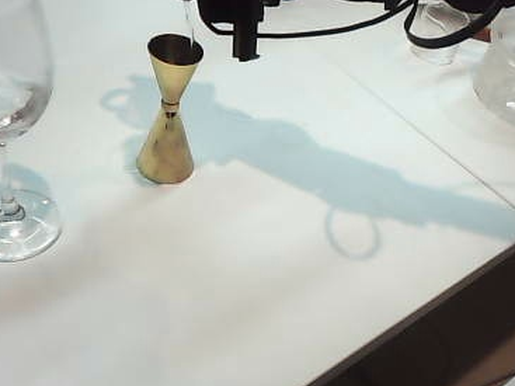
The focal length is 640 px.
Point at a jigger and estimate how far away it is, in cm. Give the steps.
Pixel: (164, 156)
Edge pixels: (163, 183), (175, 35)
Span in the image = √((175 − 163)² + (183 − 35)²) = 148 px
Real span ≈ 13.2 cm
Distance = focal length × real span ÷ span in the image = 640 × 13.2 ÷ 148 = 57.1 cm
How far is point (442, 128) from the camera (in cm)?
71.8
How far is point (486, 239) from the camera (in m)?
0.603
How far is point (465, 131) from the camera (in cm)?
72.2
